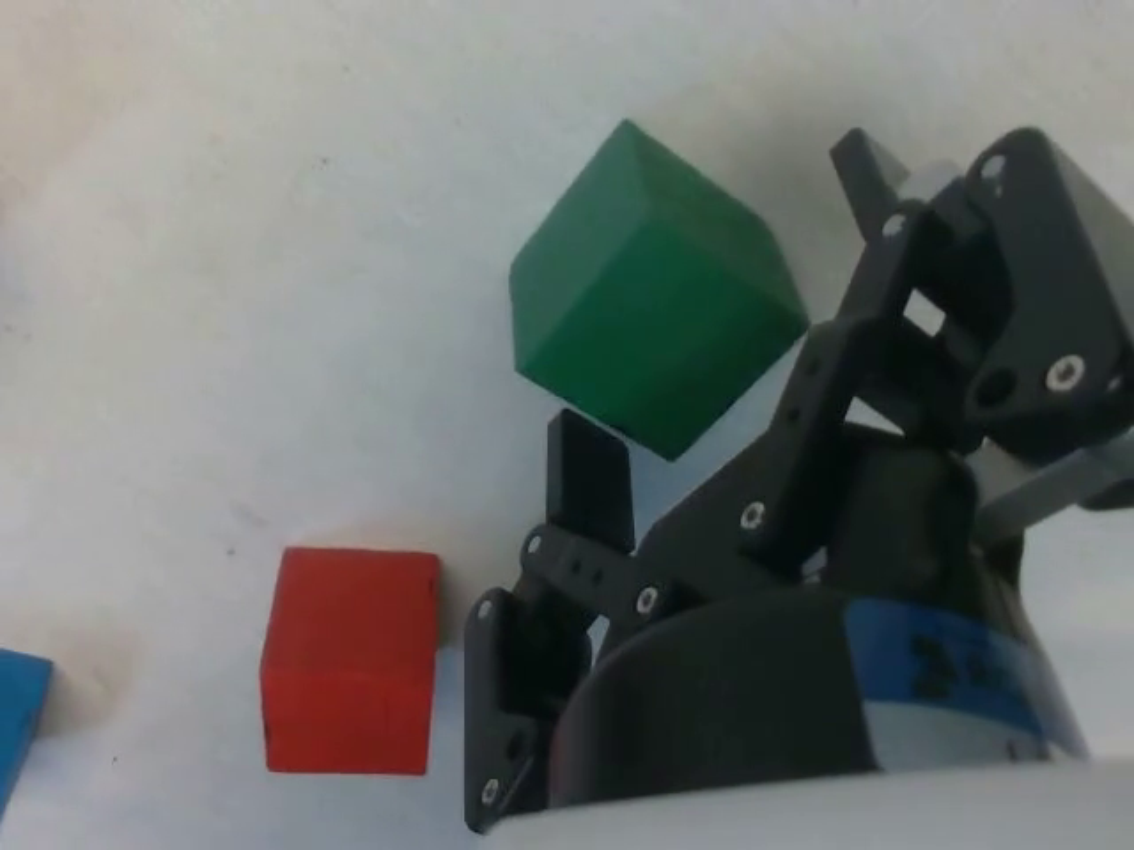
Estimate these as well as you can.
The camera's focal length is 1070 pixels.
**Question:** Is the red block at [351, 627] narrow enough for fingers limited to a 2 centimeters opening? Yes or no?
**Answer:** No

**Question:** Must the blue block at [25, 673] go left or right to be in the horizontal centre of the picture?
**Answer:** right

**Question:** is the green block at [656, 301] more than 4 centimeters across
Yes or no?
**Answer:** Yes

